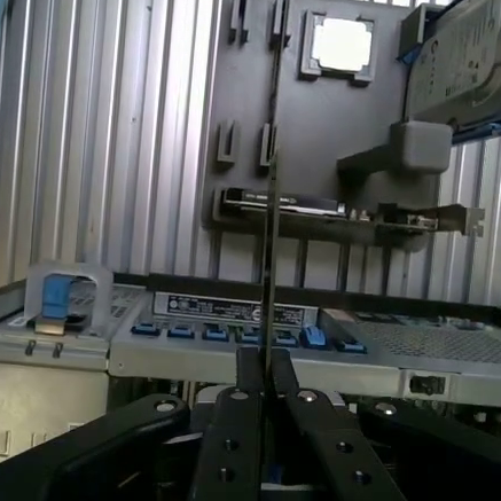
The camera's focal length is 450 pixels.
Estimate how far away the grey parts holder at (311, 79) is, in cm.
40.1
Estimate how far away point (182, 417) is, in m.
0.100
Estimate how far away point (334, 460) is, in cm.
7.8
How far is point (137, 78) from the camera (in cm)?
40.2
